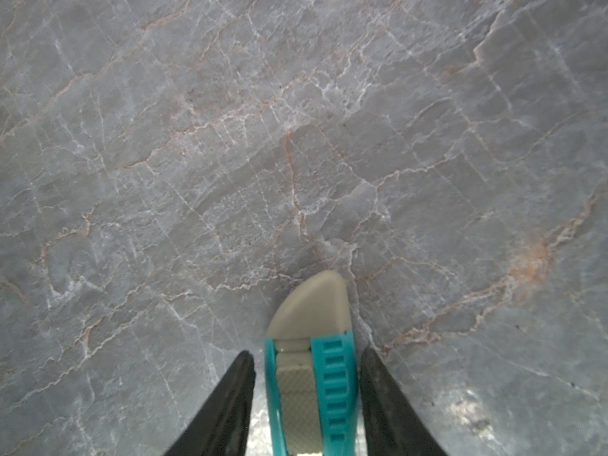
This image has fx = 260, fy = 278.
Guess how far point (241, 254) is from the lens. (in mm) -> approx. 113 mm
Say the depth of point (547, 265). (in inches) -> approx. 4 in
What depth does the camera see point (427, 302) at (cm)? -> approx. 10 cm
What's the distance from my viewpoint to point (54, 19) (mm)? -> approx. 134 mm
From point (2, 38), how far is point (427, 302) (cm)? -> approx. 25 cm
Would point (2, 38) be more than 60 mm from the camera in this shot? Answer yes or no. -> yes
